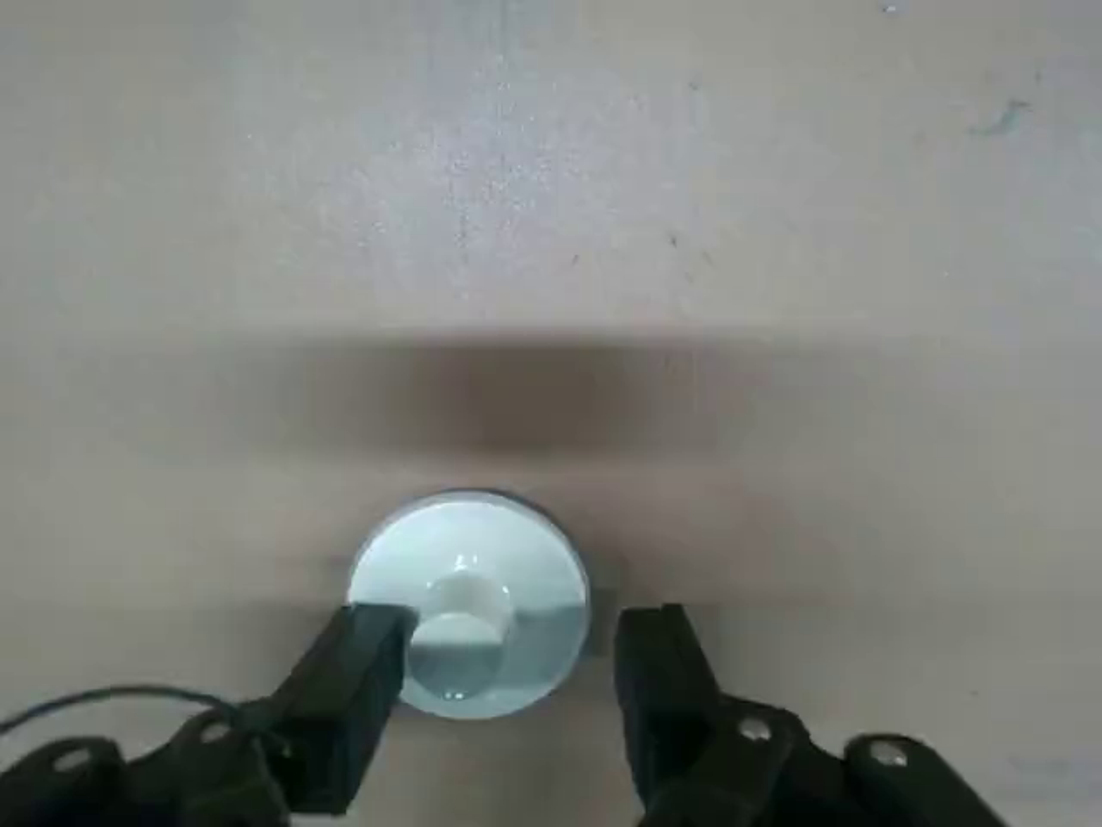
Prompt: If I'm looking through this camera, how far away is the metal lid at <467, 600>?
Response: The camera is 6 inches from the metal lid at <467, 600>.

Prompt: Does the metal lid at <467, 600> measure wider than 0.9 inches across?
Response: Yes.

